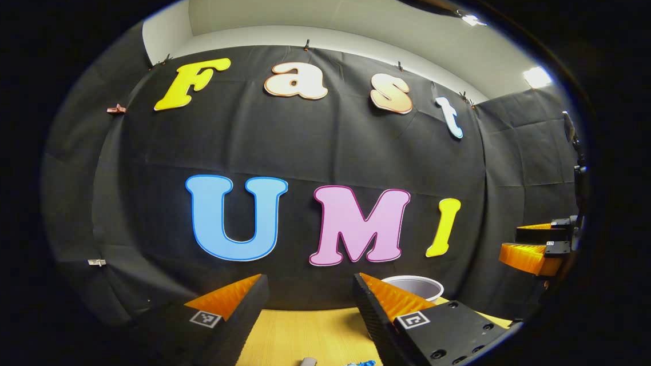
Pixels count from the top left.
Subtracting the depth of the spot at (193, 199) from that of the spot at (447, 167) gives 8.1 inches.
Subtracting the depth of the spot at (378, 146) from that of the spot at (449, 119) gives 4.1 inches.
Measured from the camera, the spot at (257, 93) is 19.4 inches away.
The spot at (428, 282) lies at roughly 16.8 inches from the camera.
